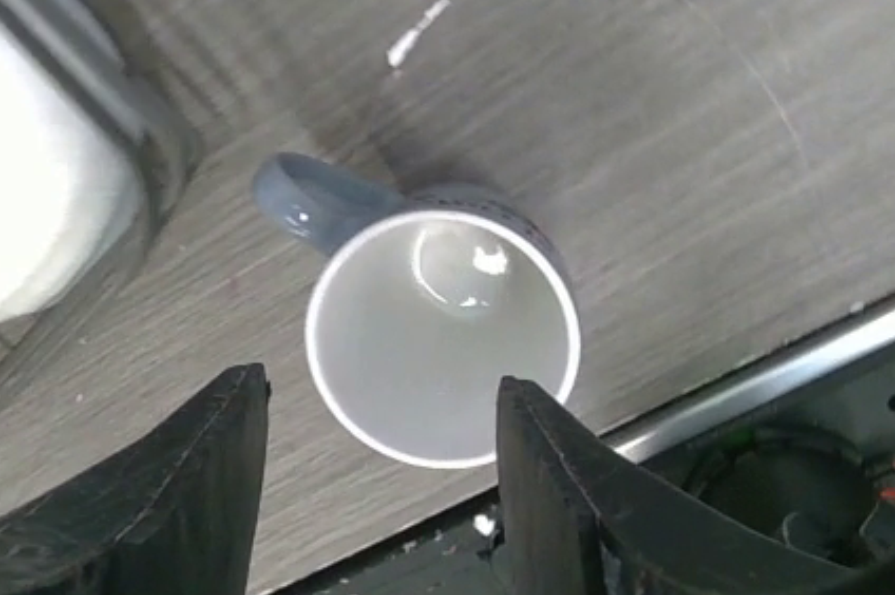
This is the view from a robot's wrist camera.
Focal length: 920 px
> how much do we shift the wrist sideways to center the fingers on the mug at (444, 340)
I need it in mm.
Right by 19 millimeters.
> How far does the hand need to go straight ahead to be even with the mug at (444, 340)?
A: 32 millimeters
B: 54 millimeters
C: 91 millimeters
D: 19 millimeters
C
